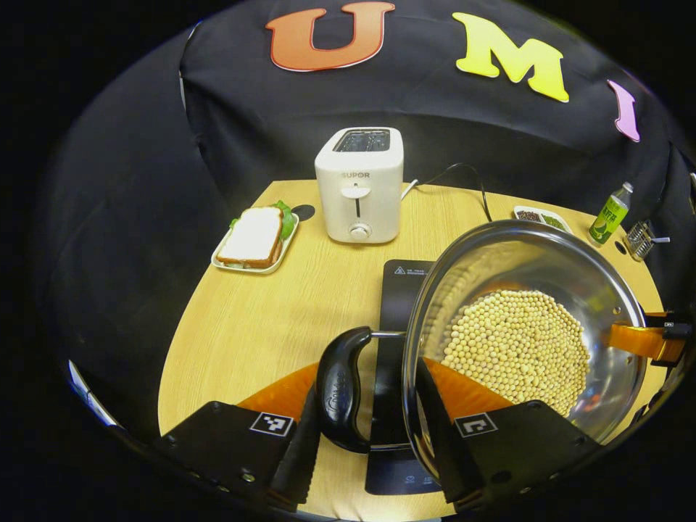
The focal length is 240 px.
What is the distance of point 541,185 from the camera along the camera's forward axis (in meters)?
0.474

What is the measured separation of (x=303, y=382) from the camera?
112mm

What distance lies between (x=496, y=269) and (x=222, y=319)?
0.348m

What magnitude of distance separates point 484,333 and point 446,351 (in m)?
0.042

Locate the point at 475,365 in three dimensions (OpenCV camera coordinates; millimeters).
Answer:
(103, 100, 153)

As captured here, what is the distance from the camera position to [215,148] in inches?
20.27

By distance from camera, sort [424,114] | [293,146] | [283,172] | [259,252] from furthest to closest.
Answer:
[283,172]
[293,146]
[424,114]
[259,252]

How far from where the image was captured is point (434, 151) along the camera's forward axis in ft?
1.577

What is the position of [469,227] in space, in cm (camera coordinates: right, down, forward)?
(22.1, -7.2, 38.1)

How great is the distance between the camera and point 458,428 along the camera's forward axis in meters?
0.055

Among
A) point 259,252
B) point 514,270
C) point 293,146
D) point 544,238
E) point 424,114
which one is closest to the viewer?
point 544,238

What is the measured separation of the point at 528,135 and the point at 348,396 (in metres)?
0.689

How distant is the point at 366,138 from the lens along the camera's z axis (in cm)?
33.3

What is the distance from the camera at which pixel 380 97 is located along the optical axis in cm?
39.3

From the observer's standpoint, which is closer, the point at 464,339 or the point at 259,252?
the point at 464,339

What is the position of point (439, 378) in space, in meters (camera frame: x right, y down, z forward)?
(0.048, 0.073, 0.104)

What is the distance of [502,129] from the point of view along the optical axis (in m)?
0.386

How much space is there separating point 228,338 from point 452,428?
0.294 meters

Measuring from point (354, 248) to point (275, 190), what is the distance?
0.982ft

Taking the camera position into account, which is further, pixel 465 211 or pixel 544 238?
pixel 465 211

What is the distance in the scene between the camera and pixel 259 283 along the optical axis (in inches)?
12.98

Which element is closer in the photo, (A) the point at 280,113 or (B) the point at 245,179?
(A) the point at 280,113

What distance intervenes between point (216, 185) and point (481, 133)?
0.743m
